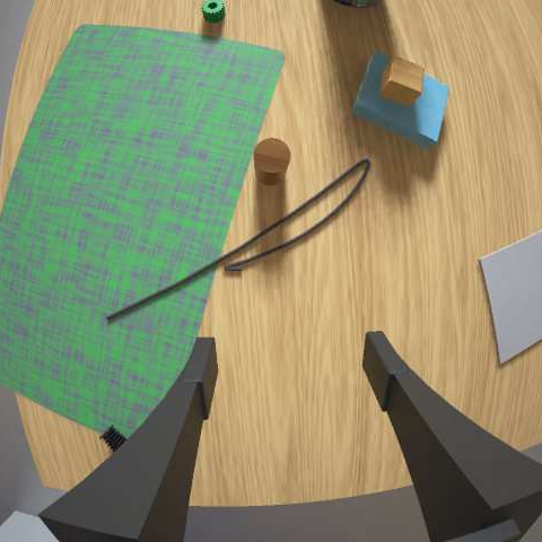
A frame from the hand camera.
Are my fingertips within 8 inches of the cylinder at column 271, row 160?
a) Yes
b) No
Answer:
a
Are my fingertips within 5 inches of the box at column 398, row 115?
a) Yes
b) No
Answer:
b
Are my fingertips within 4.8 inches of the block at column 402, row 81?
a) Yes
b) No
Answer:
b
